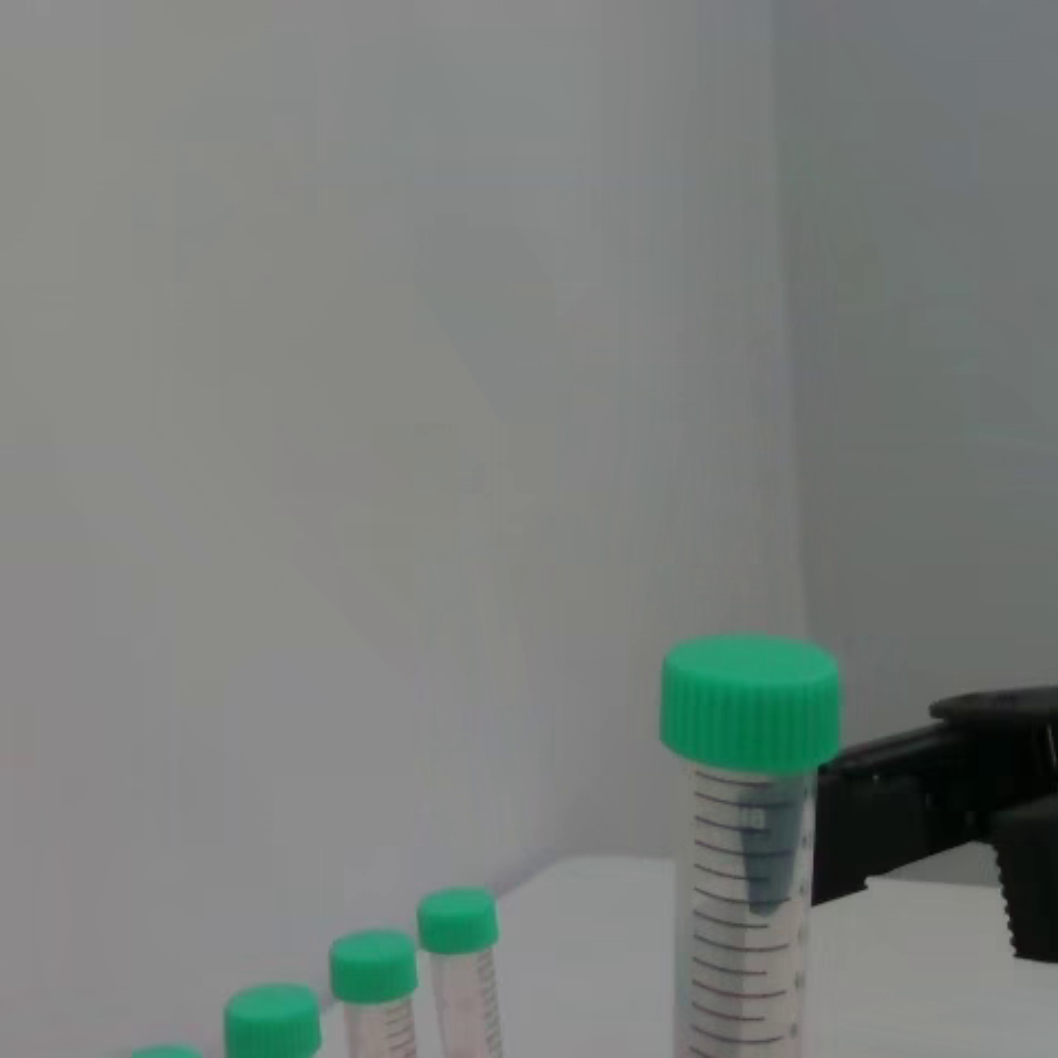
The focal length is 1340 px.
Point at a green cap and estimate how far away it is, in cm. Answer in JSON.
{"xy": [455, 915], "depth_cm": 35.7}
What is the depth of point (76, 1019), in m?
0.499
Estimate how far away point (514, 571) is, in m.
0.746
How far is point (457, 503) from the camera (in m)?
0.704
